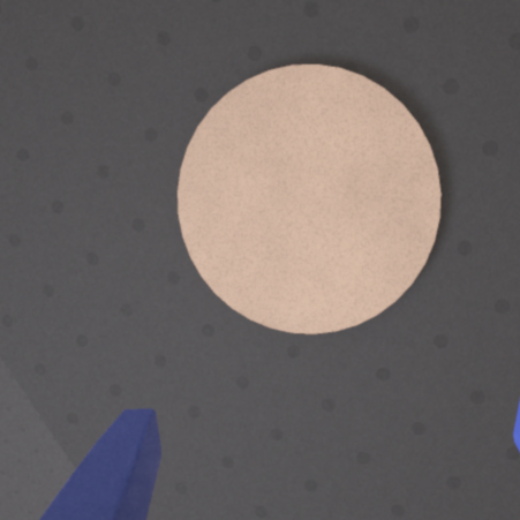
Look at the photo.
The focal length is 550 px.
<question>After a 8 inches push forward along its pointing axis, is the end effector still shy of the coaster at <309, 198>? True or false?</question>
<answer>False</answer>
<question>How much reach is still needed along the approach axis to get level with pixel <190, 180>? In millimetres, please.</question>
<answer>134 millimetres.</answer>
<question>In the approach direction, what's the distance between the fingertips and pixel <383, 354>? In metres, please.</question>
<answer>About 0.102 metres, forward only.</answer>
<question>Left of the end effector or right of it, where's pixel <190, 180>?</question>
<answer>That's left.</answer>
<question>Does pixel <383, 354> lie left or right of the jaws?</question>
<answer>For pixel <383, 354>, it's right.</answer>
